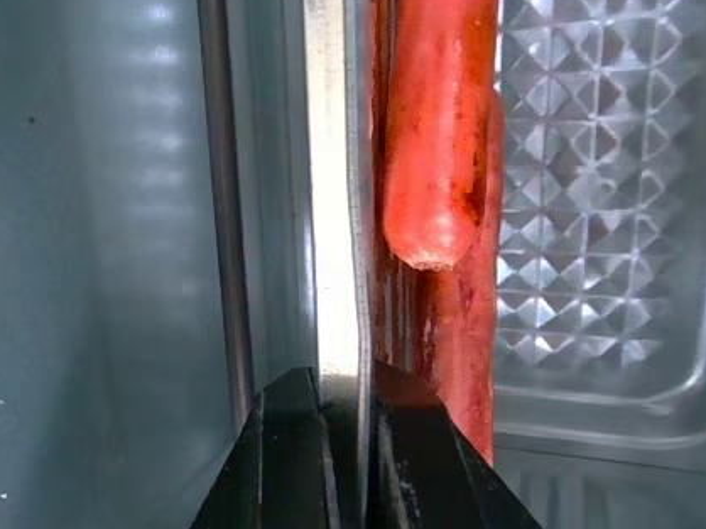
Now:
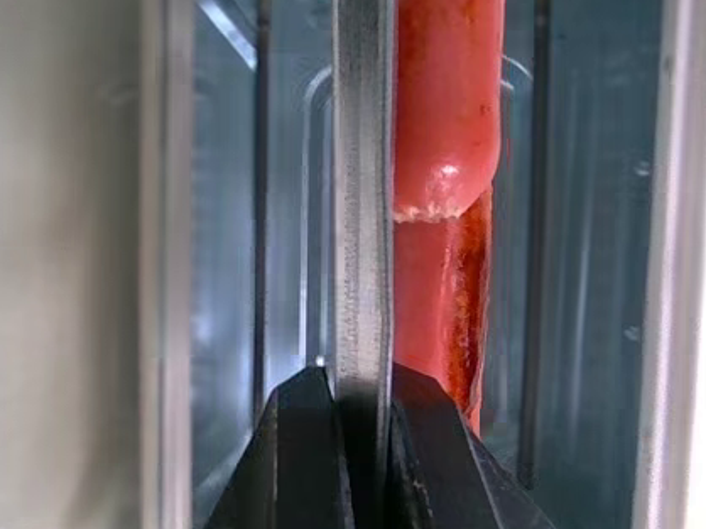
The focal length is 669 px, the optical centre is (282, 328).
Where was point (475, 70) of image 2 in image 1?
moved
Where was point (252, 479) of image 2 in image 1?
on the gripper
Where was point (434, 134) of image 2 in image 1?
moved
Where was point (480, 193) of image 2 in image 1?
moved
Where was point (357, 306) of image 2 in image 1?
moved
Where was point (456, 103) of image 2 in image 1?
moved
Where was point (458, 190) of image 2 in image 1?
moved
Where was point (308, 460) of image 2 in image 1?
on the gripper
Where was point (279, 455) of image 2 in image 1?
on the gripper
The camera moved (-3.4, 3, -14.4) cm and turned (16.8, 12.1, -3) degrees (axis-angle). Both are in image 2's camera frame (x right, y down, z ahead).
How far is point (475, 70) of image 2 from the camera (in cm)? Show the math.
Same point in image 1: it moved, so can't triangulate
Depth by eye ~ 9.5 cm
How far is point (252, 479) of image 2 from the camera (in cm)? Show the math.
Same point in image 1: it moves with the camera, so can't triangulate
Depth by eye ~ 6.8 cm
